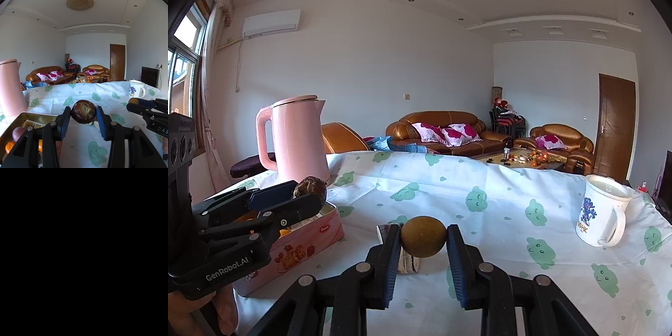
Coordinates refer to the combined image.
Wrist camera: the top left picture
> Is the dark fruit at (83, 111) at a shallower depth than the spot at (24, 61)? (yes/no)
yes
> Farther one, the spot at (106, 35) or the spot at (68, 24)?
the spot at (106, 35)
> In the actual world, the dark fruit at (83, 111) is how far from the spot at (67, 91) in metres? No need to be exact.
0.3 m
